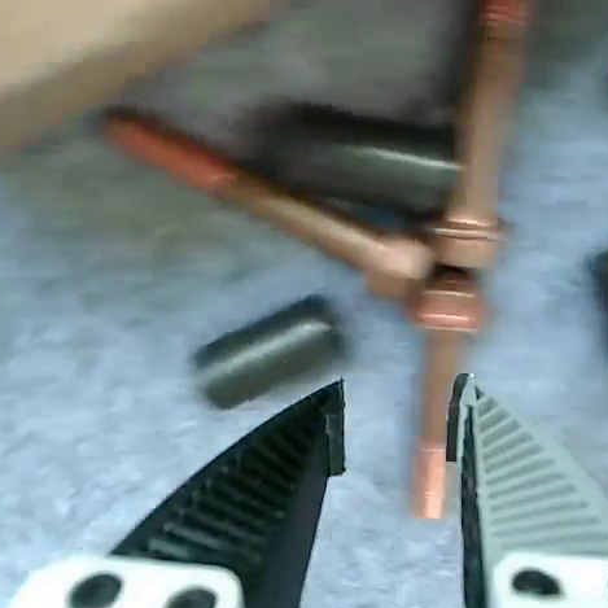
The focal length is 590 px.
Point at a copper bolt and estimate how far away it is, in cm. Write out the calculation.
Position in the image: (394, 262)
Edges: (105, 132), (423, 279)
Size in pixels = √((423 - 105)² + (279 - 132)²) = 350 px
Real size ≈ 7.0 cm
Depth = focal length × real size / size in pixels = 590 × 7.0 / 350 = 11.8 cm
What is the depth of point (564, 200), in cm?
12.8
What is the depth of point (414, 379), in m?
0.148
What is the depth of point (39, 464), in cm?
15.9
